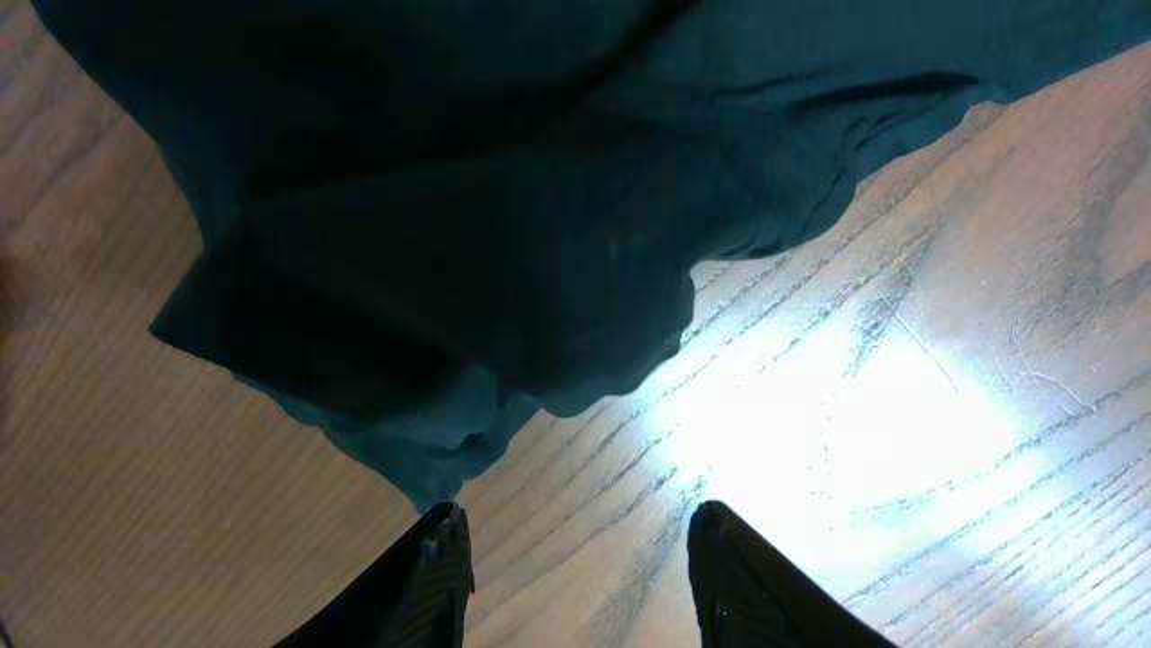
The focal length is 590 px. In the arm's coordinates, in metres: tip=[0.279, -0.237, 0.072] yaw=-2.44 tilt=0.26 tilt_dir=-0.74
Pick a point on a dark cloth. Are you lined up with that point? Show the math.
Dark cloth: at (470, 168)
Going straight down, the gripper lands at: (585, 388)
Offset right in the image ~ -0.031 m
Offset up in the image ~ 0.062 m
Image right, in the arm's axes = (cos(yaw), sin(yaw)) = (cos(-2.44), sin(-2.44)) = (-0.764, -0.645)
Image up, in the arm's axes = (-sin(yaw), cos(yaw)) = (0.645, -0.764)
Move = offset right * image right + offset up * image up = -0.031 * (-0.764, -0.645) + 0.062 * (0.645, -0.764) = (0.064, -0.027) m
Target = tip + move = (0.279, -0.237) + (0.064, -0.027) = (0.343, -0.264) m
Length of the move = sqrt(0.064**2 + (-0.027)**2) = 0.069 m
Lined up (within 0.02 m)? 0.069 >= 0.02, so no
